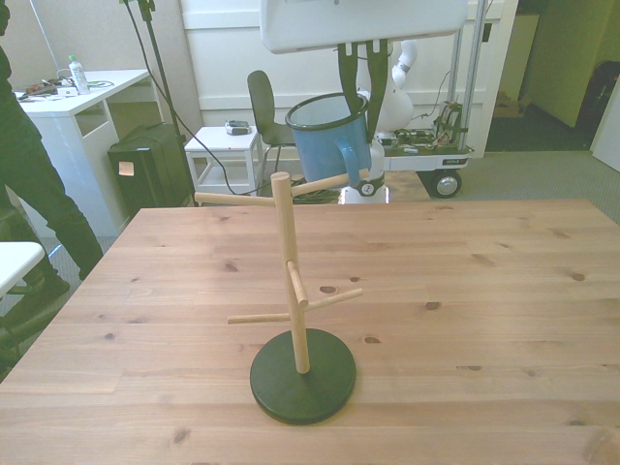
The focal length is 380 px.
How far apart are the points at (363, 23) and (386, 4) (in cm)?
2.6
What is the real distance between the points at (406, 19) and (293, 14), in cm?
11.0
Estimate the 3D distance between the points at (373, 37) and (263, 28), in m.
0.108
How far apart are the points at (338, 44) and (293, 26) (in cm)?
4.8
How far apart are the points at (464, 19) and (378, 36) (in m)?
0.081
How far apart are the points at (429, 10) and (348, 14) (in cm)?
7.6
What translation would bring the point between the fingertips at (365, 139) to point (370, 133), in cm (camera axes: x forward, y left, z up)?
-1.4, -0.3, 0.4
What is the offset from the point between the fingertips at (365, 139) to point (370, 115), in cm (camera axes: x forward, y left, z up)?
-1.9, -0.2, 2.1
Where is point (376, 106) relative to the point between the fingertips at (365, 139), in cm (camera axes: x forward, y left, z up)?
-2.3, -0.8, 3.0
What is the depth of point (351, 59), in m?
0.386
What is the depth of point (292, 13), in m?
0.372
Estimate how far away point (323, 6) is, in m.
0.368
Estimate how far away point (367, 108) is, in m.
0.400
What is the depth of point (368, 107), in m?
0.399
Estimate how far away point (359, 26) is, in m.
0.370
